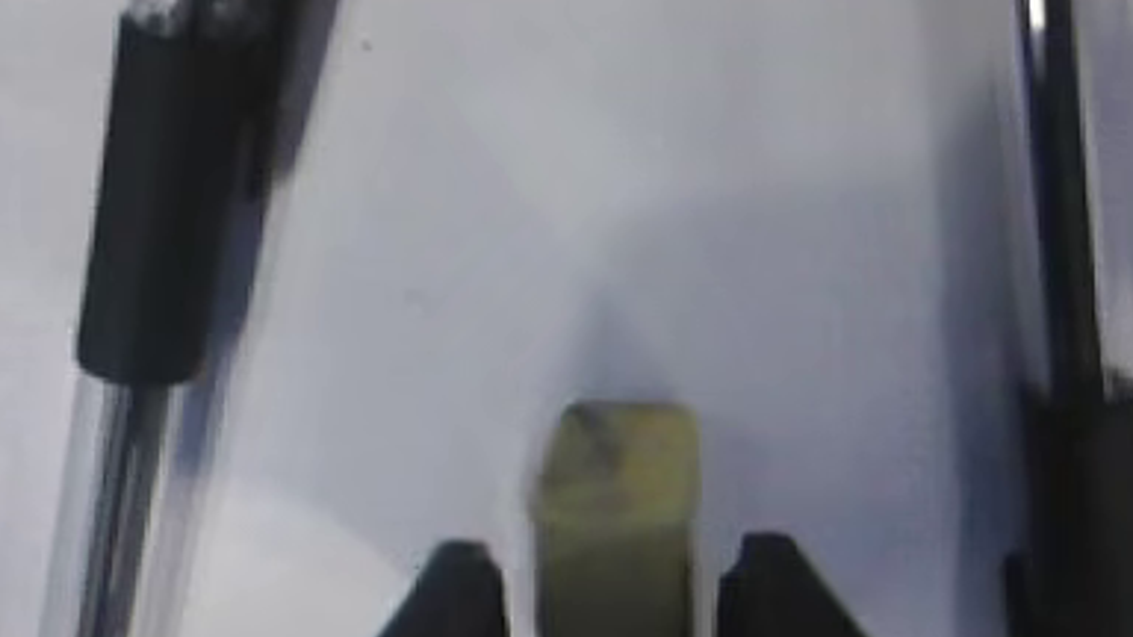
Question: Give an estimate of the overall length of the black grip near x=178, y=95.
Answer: My estimate is 1.2 inches.

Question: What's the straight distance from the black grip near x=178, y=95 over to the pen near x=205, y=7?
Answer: It's about 0.3 inches.

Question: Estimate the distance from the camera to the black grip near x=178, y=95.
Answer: Approximately 4.5 inches.

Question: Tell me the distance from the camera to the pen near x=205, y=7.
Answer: 4.4 inches.

